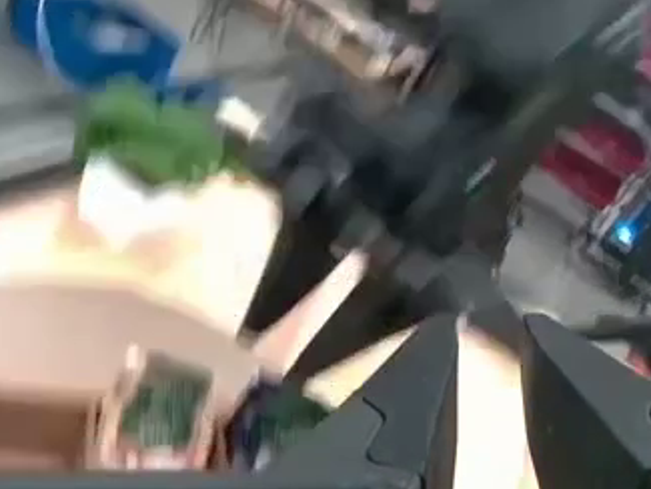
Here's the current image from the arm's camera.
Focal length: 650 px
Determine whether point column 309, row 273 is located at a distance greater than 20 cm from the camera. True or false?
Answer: True.
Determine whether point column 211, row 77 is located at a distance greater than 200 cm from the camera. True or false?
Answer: True.
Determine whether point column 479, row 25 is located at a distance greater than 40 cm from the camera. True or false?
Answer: False.
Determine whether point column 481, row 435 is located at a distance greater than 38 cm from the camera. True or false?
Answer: True.
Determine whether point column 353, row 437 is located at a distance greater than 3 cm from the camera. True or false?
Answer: True.
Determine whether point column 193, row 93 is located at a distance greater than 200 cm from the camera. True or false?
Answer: True.
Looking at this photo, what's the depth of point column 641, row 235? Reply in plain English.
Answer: I'd estimate 376.3 cm.
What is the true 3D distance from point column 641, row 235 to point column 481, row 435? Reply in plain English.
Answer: About 361.1 cm apart.
